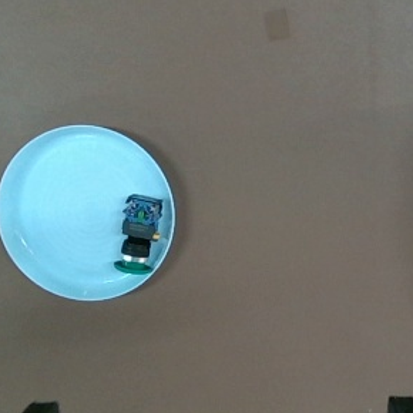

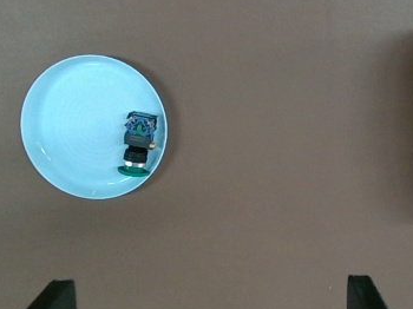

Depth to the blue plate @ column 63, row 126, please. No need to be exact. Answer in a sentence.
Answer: The depth of the blue plate @ column 63, row 126 is 588 millimetres.
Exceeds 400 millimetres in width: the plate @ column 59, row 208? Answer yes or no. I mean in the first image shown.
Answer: No.
